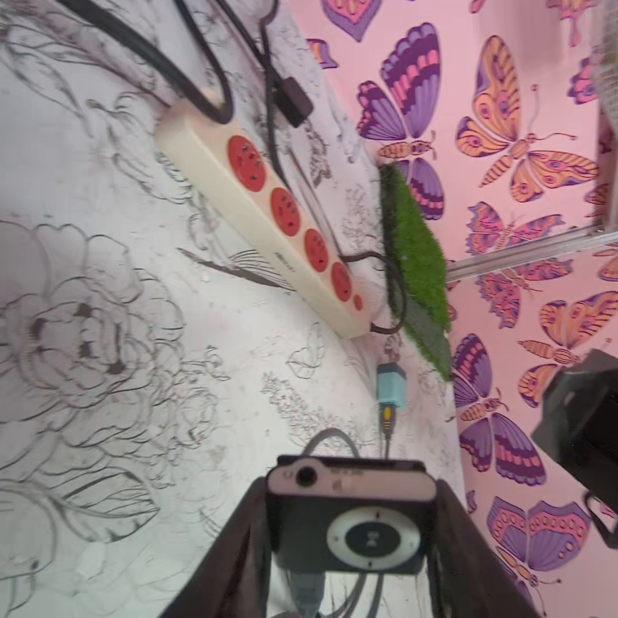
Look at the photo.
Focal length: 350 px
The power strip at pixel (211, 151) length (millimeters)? 241
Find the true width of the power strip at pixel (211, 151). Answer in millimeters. 50
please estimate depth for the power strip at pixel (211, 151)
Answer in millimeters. 216
